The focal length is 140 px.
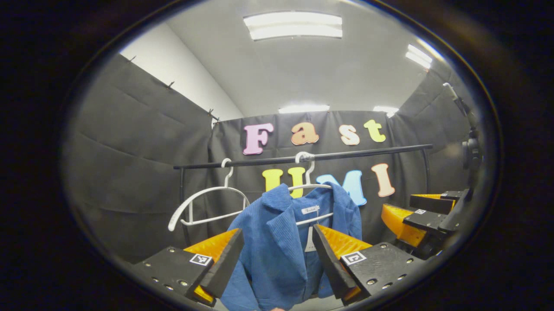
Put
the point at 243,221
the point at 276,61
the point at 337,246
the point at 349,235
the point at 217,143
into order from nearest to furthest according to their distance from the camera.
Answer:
the point at 337,246 < the point at 243,221 < the point at 349,235 < the point at 217,143 < the point at 276,61

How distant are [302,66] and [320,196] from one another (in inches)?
88.06

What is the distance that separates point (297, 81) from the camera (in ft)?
6.843

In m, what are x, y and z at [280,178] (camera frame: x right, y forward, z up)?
(0.034, 1.077, -0.188)

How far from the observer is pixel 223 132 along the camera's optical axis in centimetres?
134.5

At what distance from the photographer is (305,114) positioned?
4.267 ft

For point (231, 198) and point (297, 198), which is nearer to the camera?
point (297, 198)

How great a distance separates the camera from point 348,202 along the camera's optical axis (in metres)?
0.353

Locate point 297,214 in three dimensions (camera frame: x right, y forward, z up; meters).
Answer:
(0.057, 0.328, -0.169)

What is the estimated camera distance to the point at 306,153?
0.376m

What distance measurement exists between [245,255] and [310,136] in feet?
3.710

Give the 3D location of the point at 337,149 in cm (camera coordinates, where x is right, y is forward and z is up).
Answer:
(51.1, 107.0, 7.1)

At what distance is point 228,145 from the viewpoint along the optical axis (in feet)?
4.155

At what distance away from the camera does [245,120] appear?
4.525 ft

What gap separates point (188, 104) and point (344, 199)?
4.796 feet

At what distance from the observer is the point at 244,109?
2.964 meters

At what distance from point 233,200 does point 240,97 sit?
2.414m

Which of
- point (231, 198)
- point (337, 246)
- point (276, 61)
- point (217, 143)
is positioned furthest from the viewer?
point (276, 61)

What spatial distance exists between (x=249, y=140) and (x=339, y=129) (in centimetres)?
84.7

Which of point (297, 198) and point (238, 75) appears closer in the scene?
point (297, 198)

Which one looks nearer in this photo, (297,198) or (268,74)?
(297,198)

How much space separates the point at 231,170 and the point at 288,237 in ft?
1.016

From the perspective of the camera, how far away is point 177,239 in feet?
2.057
